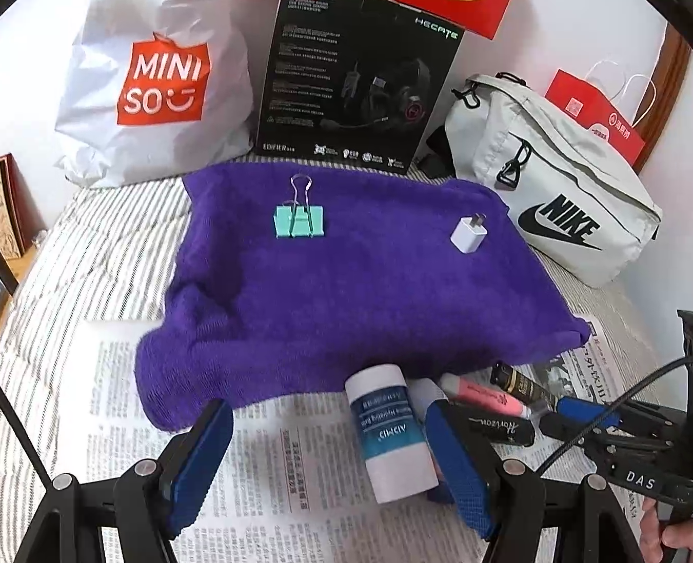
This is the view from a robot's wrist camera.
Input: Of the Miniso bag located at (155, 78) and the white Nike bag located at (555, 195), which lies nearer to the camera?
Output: the Miniso bag
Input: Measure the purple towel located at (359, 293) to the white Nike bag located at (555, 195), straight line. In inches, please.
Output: 12.1 inches
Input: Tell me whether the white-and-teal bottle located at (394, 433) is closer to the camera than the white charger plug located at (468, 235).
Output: yes
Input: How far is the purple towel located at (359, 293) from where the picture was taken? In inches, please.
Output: 9.7 inches
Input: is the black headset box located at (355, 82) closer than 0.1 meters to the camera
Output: no
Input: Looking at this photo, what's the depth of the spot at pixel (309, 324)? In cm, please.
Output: 21.5 centimeters
